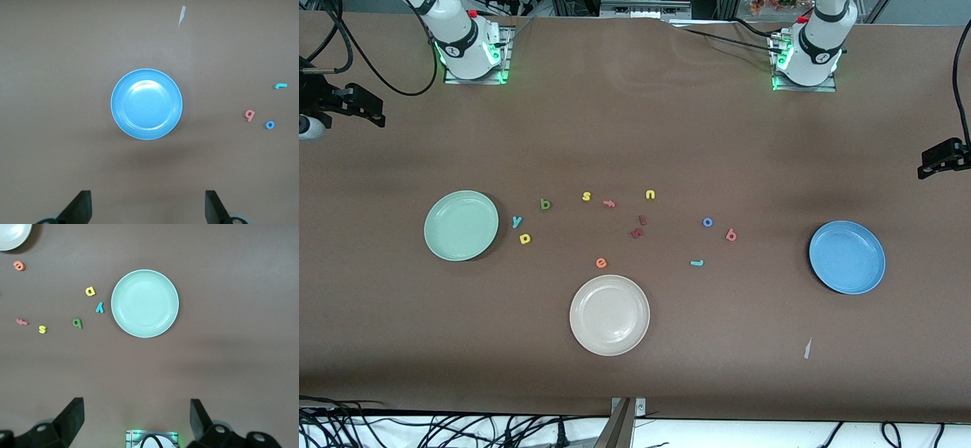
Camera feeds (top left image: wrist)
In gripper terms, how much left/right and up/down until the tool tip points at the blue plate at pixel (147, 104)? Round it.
Left by 3 cm, up by 8 cm
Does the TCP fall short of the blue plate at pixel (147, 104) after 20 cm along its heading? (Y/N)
Y
